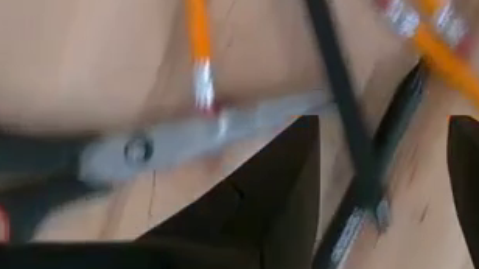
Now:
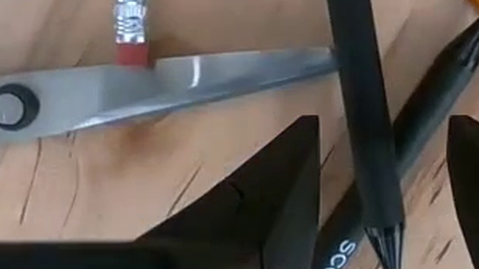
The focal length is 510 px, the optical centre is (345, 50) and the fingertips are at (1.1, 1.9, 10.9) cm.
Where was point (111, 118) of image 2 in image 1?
[197, 151]
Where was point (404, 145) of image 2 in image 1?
[382, 147]
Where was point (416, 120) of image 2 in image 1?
[388, 129]
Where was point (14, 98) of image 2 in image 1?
[139, 146]
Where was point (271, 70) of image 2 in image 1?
[291, 107]
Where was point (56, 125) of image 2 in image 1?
[164, 159]
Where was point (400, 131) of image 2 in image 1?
[378, 138]
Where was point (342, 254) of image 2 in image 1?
[351, 226]
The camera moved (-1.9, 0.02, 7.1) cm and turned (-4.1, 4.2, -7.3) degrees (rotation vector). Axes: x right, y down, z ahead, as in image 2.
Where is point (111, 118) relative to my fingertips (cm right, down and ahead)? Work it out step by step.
In image 1: (197, 151)
Lens distortion: small
Corrected for the turn = (197, 151) rotated by (4.1, -4.2, 7.3) degrees = (148, 93)
Disparity in x = 148 − 111 = 37 px
Pixels from centre = 148 − 345 = -197 px
Depth = (focal length × move right − pixels from centre × move ahead) ÷ disparity = (510 × (-1.9) − (-197) × 7.1) ÷ 37 = (-969 − (-1398.7)) ÷ 37 = 429.7 ÷ 37 = 11.6 cm
Right of the camera = (x − centre x) × depth ÷ focal length = (111 − 345) × 11.6 ÷ 510 = -5.3 cm
Down from the camera = (y − centre y) × depth ÷ focal length = (118 − 50) × 11.6 ÷ 510 = 1.5 cm
Offset = (right, down, depth) − fingertips = (-5.3, 1.5, 11.6) − (1.1, 1.9, 10.9) = (-6.4, -0.4, 0.7) cm
Would closing now pinch that exact spot? no
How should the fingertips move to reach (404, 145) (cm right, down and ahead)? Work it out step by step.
In image 1: (382, 147)
Lens distortion: small
Corrected for the turn = (382, 147) rotated by (4.1, -4.2, 7.3) degrees = (334, 111)
Disparity in x = 334 − 404 = -70 px
Pixels from centre = 334 − 345 = -11 px
Depth = (focal length × move right − pixels from centre × move ahead) ÷ disparity = (510 × (-1.9) − (-11) × 7.1) ÷ (-70) = (-969 − (-78.1)) ÷ (-70) = -890.9 ÷ (-70) = 12.7 cm
Right of the camera = (x − centre x) × depth ÷ focal length = (404 − 345) × 12.7 ÷ 510 = 1.5 cm
Down from the camera = (y − centre y) × depth ÷ focal length = (145 − 50) × 12.7 ÷ 510 = 2.4 cm
Offset = (right, down, depth) − fingertips = (1.5, 2.4, 12.7) − (1.1, 1.9, 10.9) = (0.4, 0.5, 1.8) cm
Would closing now pinch that exact spot? maybe
